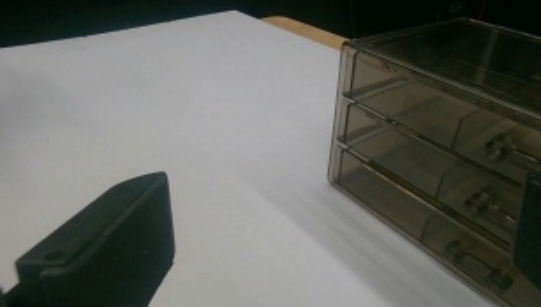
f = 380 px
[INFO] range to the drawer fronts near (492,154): 6 inches.
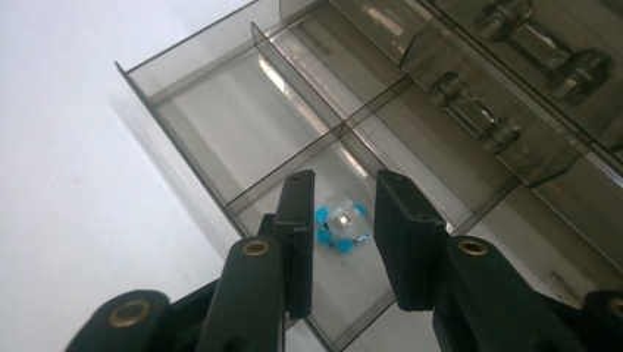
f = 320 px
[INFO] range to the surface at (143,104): 6 inches.
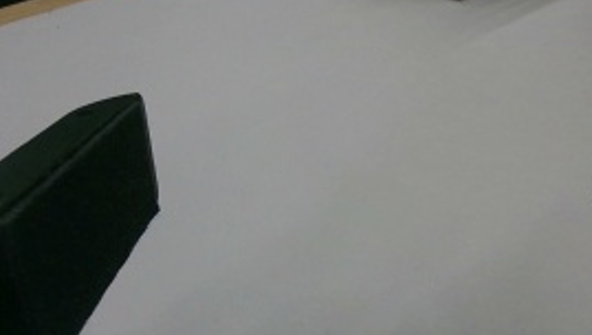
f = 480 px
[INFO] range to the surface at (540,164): 8 inches.
